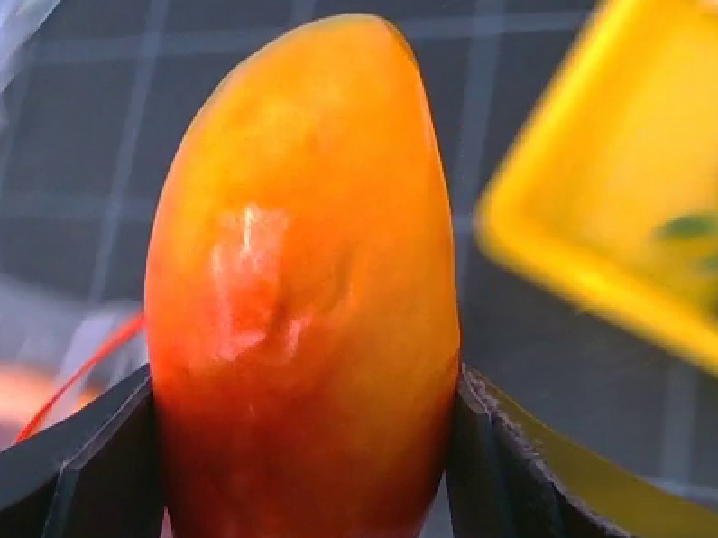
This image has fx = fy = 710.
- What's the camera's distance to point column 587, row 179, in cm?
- About 32.9 cm
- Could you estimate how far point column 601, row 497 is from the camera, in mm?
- About 80 mm
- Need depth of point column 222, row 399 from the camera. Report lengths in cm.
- About 10.4 cm
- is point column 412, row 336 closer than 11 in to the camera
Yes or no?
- Yes
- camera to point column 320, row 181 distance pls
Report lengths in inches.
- About 4.0 in
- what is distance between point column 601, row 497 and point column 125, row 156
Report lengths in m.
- About 0.401 m
